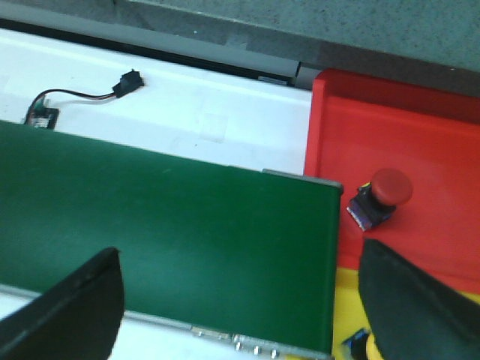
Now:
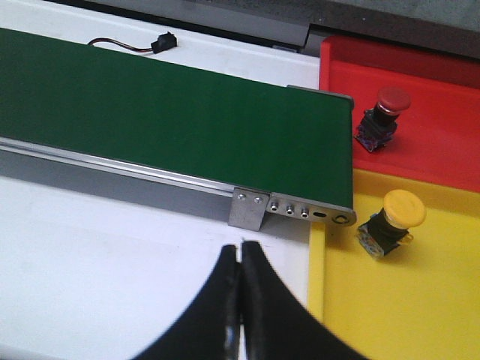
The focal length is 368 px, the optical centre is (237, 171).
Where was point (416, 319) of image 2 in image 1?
out of view
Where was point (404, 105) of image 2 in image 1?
[403, 197]
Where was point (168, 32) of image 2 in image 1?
[132, 69]
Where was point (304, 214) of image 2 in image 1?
[275, 355]
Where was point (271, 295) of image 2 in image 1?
on the gripper
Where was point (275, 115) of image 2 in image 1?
[247, 215]
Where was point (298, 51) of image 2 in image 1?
[287, 83]
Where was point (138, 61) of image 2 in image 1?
[85, 143]
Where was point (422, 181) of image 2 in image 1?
hidden
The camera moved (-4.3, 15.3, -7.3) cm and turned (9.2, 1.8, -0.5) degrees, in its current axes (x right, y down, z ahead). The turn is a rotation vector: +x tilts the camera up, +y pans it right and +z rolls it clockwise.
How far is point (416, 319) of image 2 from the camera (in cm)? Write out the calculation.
Same point in image 1: out of view, so can't triangulate
Depth by eye ≈ 34.8 cm
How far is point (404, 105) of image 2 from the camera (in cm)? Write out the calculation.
Same point in image 1: (403, 197)
Lens distortion: small
Corrected for the turn = (403, 197) rotated by (-9.2, -1.8, 0.5) degrees = (393, 258)
Parallax in y = 258 − 105 = 153 px
Pixels from centre = 258 − 171 = 87 px
Depth = (focal length × move down − pixels from centre × move ahead) ÷ parallax = (368 × 15.3 − 87 × (-7.3)) ÷ 153 = (5630.4 − (-635.1)) ÷ 153 = 6265.5 ÷ 153 = 41.0 cm
